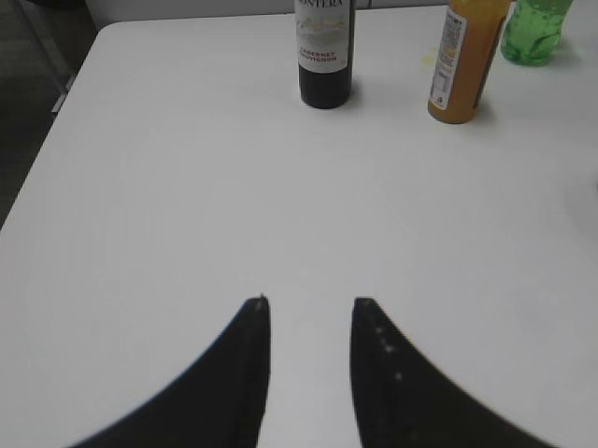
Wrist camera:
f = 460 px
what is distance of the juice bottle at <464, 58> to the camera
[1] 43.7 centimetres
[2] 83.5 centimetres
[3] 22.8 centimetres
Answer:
1
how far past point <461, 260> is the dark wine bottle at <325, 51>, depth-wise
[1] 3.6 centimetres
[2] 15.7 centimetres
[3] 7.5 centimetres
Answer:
3
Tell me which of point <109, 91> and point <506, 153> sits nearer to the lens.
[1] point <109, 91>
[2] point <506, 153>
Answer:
2
